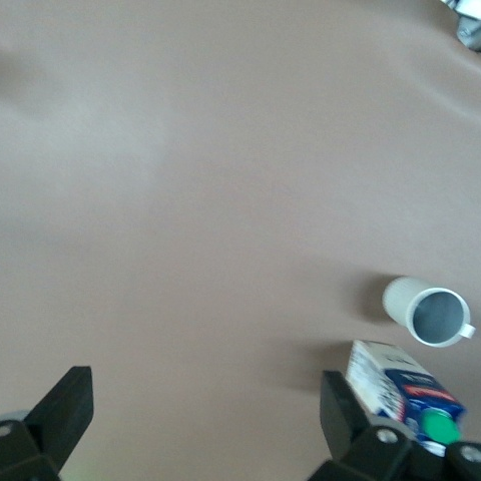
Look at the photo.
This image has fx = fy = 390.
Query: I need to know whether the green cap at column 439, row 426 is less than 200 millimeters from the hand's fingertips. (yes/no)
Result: no
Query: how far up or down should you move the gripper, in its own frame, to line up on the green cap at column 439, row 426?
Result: down: 162 millimeters
